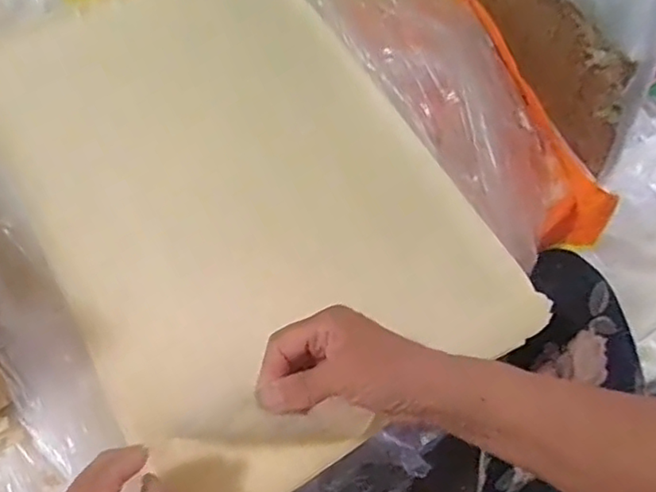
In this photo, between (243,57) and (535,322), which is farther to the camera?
(243,57)

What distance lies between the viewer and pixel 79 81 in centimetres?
52.5

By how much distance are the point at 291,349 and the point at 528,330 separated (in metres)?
0.201

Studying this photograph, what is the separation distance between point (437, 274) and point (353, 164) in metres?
0.120

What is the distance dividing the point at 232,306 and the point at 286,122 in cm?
17.9

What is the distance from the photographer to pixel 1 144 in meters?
0.479

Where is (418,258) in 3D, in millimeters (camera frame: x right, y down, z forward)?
(74, 11, 505)

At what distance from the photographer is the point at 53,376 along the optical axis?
0.397m

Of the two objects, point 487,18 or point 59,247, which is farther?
point 487,18

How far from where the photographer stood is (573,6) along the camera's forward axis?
1.634 ft

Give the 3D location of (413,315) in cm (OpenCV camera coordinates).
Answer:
(6.7, 5.6, 48.5)

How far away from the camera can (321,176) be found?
0.520 m

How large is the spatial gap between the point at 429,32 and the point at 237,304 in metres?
0.319

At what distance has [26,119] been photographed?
498 mm

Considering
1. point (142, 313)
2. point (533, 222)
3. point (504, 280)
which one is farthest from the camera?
point (533, 222)

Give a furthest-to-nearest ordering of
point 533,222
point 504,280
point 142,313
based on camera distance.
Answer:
point 533,222, point 504,280, point 142,313

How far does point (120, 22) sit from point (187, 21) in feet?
0.214

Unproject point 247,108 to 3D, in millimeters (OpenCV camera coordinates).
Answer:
(-76, -127, 537)

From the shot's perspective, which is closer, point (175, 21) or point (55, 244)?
point (55, 244)

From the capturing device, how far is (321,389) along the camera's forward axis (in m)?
0.350

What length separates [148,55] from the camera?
0.543 m

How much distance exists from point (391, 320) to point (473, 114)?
199mm

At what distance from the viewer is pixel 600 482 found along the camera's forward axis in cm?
34.5
